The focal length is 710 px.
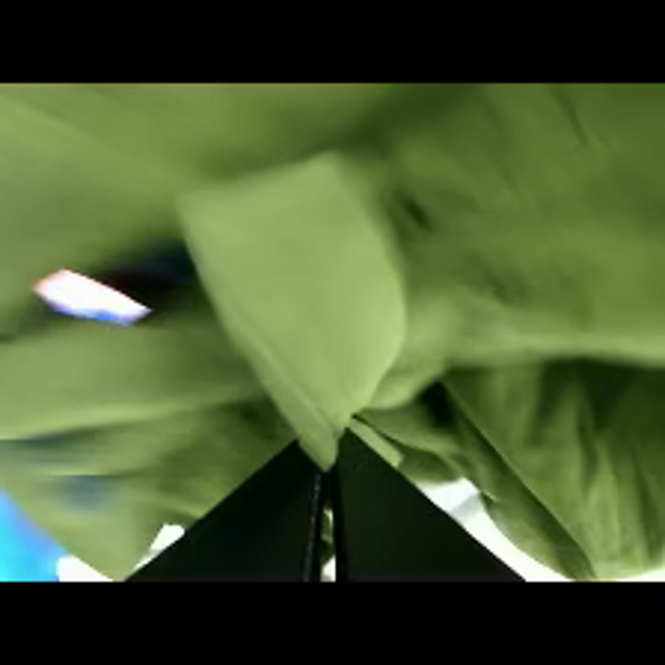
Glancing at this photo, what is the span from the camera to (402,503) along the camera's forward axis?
0.131m

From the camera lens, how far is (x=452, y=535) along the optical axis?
0.121 meters
